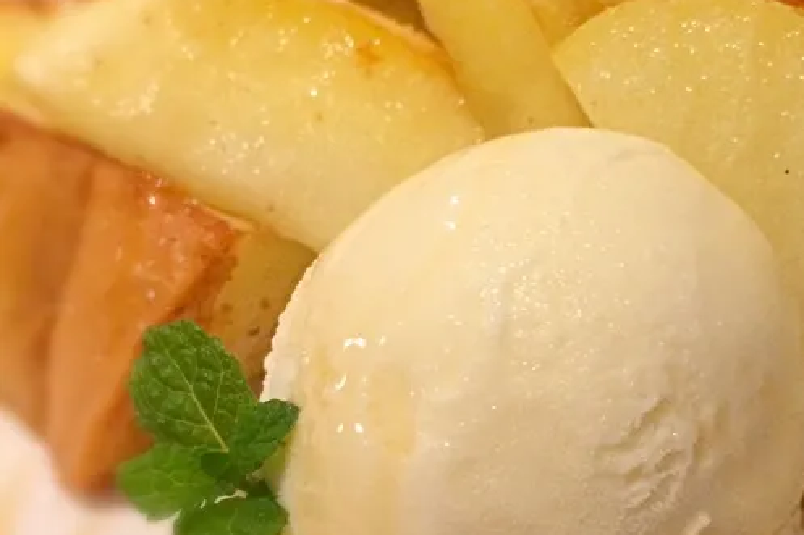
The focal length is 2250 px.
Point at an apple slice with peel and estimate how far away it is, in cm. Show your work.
Pixel: (251, 94)
Edge pixels: (21, 52), (478, 136)
Span in the image = sqrt((478 - 21)^2 + (136 - 52)^2) = 465 px
Real span: about 4.8 cm
Distance from the camera = focal length * real span / span in the image = 2250 * 4.8 / 465 = 23.2 cm
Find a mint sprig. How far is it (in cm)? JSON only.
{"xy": [204, 450], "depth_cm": 20.9}
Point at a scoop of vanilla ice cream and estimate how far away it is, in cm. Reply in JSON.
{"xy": [554, 425], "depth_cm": 20.2}
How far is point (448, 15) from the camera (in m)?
0.232
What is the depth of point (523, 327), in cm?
20.3
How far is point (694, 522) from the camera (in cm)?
20.7
